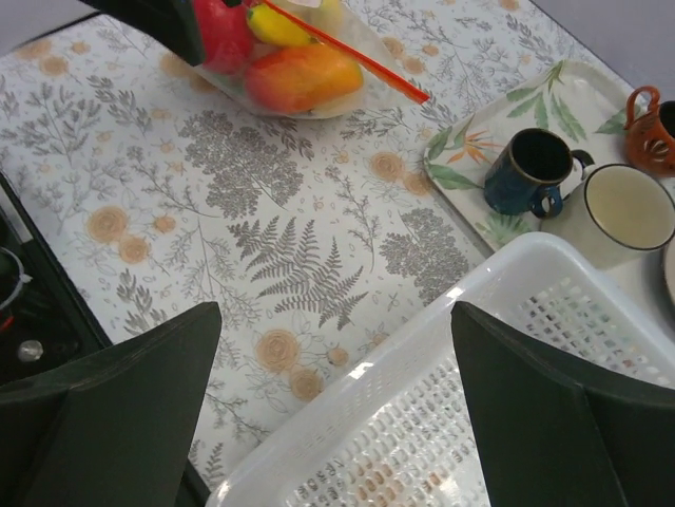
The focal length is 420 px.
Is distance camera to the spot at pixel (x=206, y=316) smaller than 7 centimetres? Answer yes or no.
no
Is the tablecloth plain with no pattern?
No, it has a plant and flower pattern
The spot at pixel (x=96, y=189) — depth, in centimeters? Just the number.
42.8
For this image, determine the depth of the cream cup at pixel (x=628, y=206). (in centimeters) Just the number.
39.1
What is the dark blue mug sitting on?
A tray with a leaf pattern
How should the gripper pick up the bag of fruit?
Gently, without squeezing the fruit
